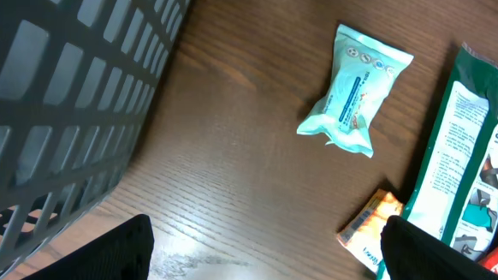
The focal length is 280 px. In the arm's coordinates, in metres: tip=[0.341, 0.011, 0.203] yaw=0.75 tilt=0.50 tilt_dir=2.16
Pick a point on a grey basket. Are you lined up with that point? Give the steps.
Grey basket: pixel (83, 30)
Spot straight below the gripper: (246, 169)
Error right in the image ≈ -0.074 m
Error up in the image ≈ 0.076 m
Image right, in the arm's axes = (cos(yaw), sin(yaw)) = (cos(0.75), sin(0.75)) = (0.732, 0.682)
Image up, in the arm's axes = (-sin(yaw), cos(yaw)) = (-0.682, 0.732)
Move = error right × image right + error up × image up = -0.074 × (0.732, 0.682) + 0.076 × (-0.682, 0.732) = (-0.106, 0.005) m
Target = tip + move = (0.341, 0.011) + (-0.106, 0.005) = (0.235, 0.016) m
Distance to move = √((-0.106)² + 0.005²) = 0.106 m
Lined up (within 0.02 m)? 0.106 ≥ 0.02, so no
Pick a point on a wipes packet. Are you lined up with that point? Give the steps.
Wipes packet: pixel (370, 62)
Spot straight below the gripper: (246, 169)
Error right in the image ≈ 0.125 m
Error up in the image ≈ 0.113 m
Image right, in the arm's axes = (cos(yaw), sin(yaw)) = (cos(0.75), sin(0.75)) = (0.732, 0.682)
Image up, in the arm's axes = (-sin(yaw), cos(yaw)) = (-0.682, 0.732)
Move = error right × image right + error up × image up = 0.125 × (0.732, 0.682) + 0.113 × (-0.682, 0.732) = (0.014, 0.168) m
Target = tip + move = (0.341, 0.011) + (0.014, 0.168) = (0.355, 0.179) m
Distance to move = √(0.014² + 0.168²) = 0.169 m
Lined up (within 0.02 m)? 0.169 ≥ 0.02, so no
